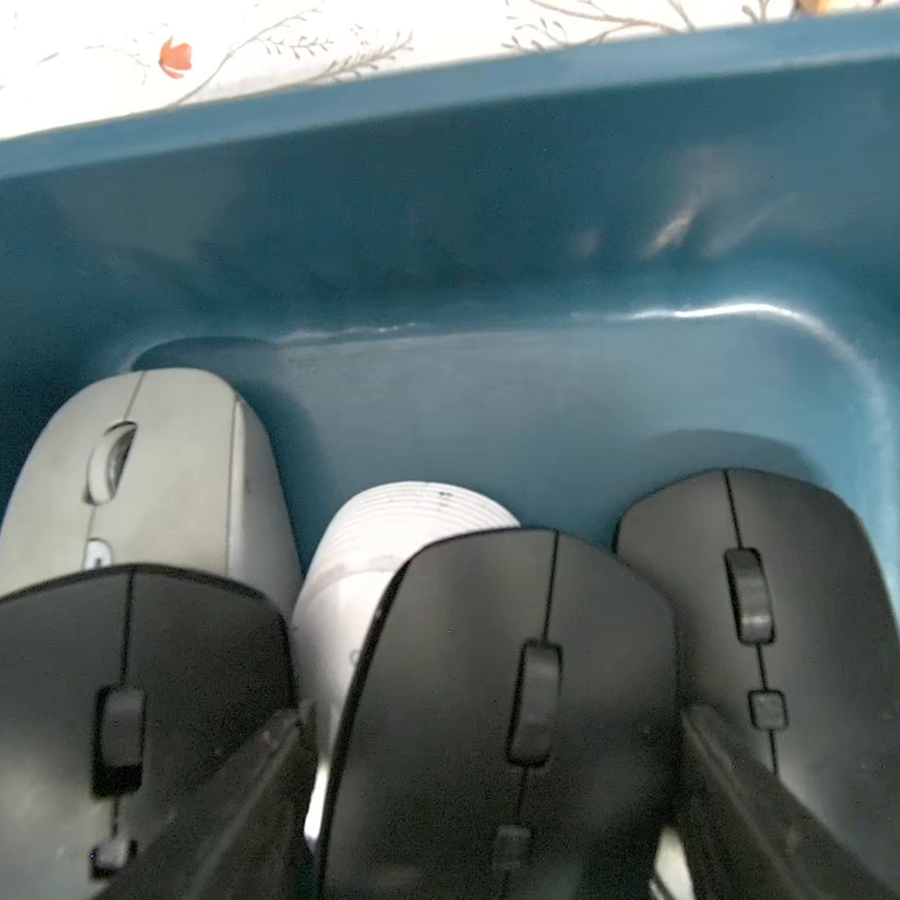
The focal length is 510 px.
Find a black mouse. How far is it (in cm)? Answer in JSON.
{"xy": [502, 773], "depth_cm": 8.1}
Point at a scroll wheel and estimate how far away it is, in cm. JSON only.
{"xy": [112, 448], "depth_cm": 11.5}
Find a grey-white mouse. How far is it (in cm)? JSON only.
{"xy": [148, 479], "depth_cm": 11.2}
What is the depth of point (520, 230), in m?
0.098
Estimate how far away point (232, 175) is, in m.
0.080
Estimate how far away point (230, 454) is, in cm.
11.7
